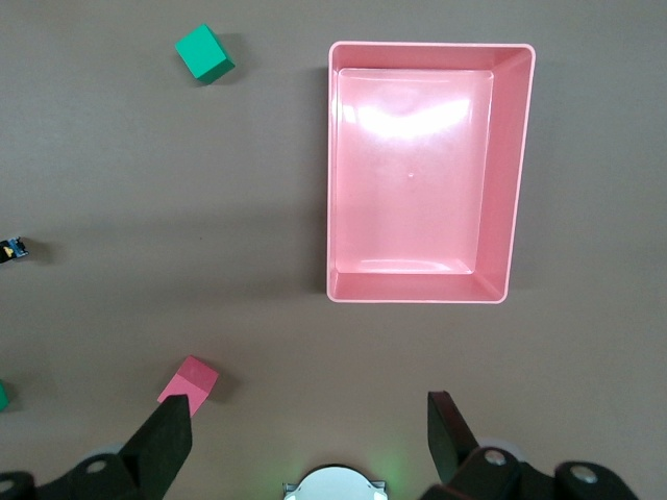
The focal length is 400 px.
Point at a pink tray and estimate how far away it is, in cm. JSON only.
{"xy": [429, 117], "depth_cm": 56.9}
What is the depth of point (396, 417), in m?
0.696
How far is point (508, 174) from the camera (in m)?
0.519
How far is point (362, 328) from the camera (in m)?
0.655
